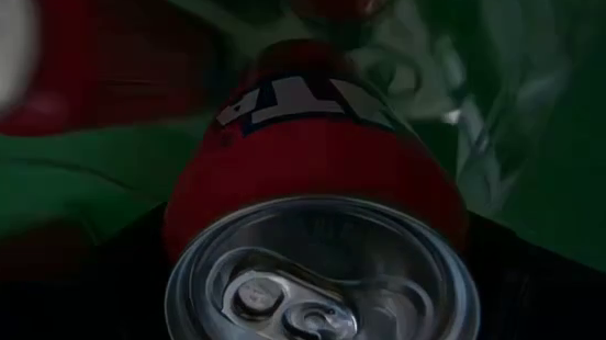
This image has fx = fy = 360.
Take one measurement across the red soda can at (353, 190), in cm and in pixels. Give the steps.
Real size: about 5.9 cm
Endpoints: (174, 191), (455, 190)
Size in the image = sqrt((455 - 174)^2 + (191 - 190)^2) = 281 px
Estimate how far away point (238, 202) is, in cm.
6.5
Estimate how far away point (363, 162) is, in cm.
6.6
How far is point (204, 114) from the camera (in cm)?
21.9
